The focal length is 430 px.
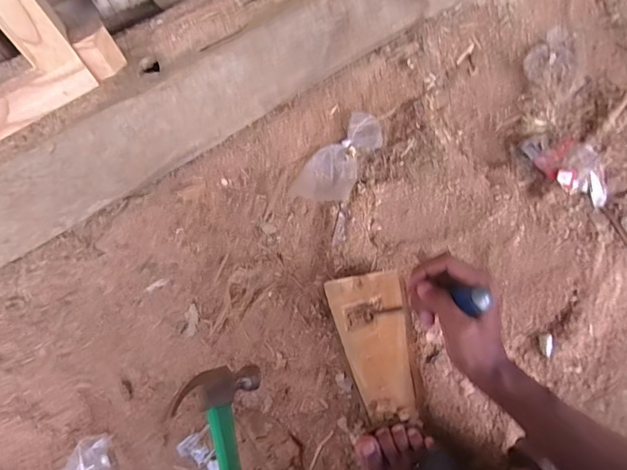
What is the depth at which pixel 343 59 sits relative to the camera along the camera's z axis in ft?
2.365

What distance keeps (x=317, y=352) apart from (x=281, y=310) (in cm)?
8.1

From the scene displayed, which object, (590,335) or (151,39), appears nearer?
(590,335)

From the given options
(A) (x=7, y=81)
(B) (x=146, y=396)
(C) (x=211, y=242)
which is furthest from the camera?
(C) (x=211, y=242)

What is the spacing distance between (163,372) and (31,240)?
0.282m

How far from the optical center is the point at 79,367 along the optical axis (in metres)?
0.618

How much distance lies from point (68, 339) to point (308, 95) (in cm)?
53.5

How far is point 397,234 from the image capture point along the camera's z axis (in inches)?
25.99

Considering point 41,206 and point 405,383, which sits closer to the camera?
point 405,383

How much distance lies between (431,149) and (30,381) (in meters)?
0.681

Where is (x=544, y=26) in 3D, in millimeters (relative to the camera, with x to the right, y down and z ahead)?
(403, -364, 753)

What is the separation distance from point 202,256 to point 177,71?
0.876 ft

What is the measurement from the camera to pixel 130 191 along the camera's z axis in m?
0.672

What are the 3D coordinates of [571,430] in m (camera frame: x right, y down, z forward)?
(0.210, 0.159, 0.351)

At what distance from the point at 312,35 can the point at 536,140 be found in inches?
14.96

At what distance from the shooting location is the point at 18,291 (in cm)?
65.6

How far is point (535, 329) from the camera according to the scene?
1.894 feet

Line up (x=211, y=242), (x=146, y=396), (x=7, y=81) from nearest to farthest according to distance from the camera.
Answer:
(x=7, y=81)
(x=146, y=396)
(x=211, y=242)

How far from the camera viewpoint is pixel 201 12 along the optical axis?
635mm

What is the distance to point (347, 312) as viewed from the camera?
0.581 metres

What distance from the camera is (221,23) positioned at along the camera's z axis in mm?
620

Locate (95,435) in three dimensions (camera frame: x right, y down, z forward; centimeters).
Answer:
(-29.0, 26.7, 57.4)

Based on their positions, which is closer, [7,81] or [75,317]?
[7,81]
